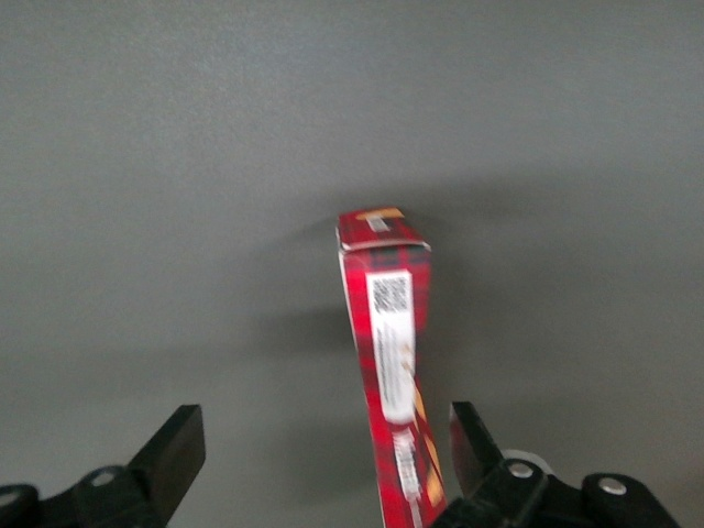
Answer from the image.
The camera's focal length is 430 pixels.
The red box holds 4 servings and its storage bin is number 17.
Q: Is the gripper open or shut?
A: The gripper is open, with its two fingers apart.
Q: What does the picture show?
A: A narrow red plaid box with white labels against a plain grey surface, with two black gripper fingers at the bottom of the view.
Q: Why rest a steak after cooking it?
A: Resting lets the juices settle back into the meat so it stays moist when cut.
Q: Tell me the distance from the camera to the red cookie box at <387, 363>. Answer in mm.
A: Approximately 204 millimeters.
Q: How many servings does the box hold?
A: 4 servings
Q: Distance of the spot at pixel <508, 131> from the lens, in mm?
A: Approximately 276 millimeters.
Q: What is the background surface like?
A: A plain grey surface
